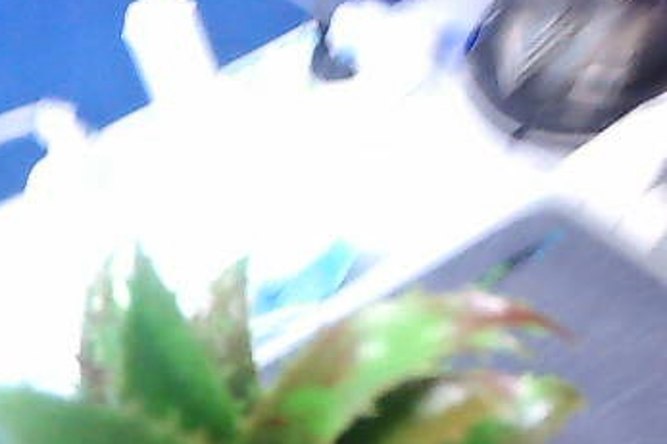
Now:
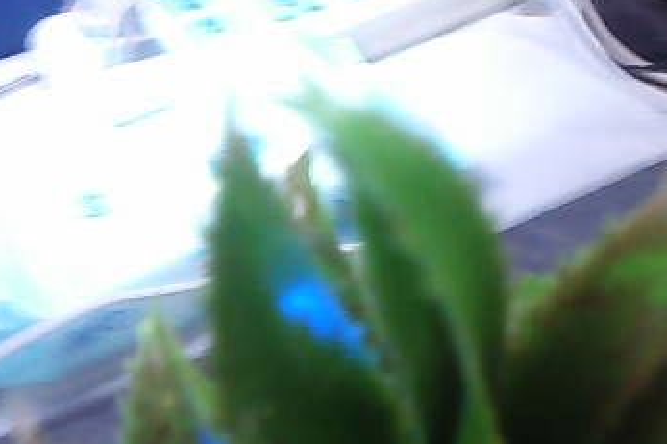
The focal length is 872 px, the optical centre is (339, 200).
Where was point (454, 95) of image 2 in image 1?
[365, 177]
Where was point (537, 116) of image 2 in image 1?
[430, 186]
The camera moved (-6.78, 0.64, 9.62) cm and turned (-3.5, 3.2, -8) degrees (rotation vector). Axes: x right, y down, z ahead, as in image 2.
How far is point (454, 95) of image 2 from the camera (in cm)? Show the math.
In image 1: (365, 177)
Lens distortion: small
Without the rotation = (365, 177) rotated by (3.5, -3.2, 8) degrees = (323, 124)
Disparity in x = 323 - 454 = -131 px
Pixels from centre = 323 - 339 = -16 px
Depth = (focal length × move right - pixels from centre × move ahead) / disparity = (872 × (-6.78) - (-16) × 9.62) / (-131) = (-5912.16 - (-153.92)) / (-131) = -5758.24 / (-131) = 44.0 cm
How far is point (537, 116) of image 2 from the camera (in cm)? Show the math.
In image 1: (430, 186)
Lens distortion: small
Without the rotation = (430, 186) rotated by (3.5, -3.2, 8) degrees = (386, 142)
Disparity in x = 386 - 537 = -151 px
Pixels from centre = 386 - 339 = 47 px
Depth = (focal length × move right - pixels from centre × move ahead) / disparity = (872 × (-6.78) - 47 × 9.62) / (-151) = (-5912.16 - 452.14) / (-151) = -6364.3 / (-151) = 42.1 cm
